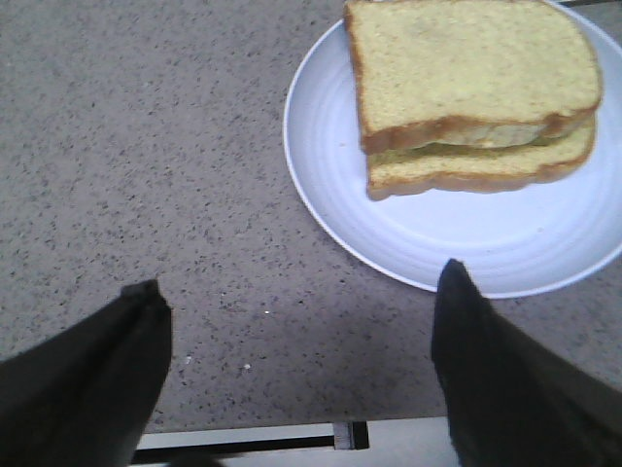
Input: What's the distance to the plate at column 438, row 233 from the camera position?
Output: 0.295 m
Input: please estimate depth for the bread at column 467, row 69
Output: 0.276 m
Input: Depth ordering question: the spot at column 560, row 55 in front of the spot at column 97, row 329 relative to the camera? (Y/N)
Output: N
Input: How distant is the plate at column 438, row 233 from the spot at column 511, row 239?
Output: 0.043 m
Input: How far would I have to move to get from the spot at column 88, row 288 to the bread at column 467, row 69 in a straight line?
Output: 0.268 m
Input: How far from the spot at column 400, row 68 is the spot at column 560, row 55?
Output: 0.094 m
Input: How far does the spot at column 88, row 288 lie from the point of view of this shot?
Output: 0.307 m
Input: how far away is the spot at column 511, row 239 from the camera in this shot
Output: 0.292 m
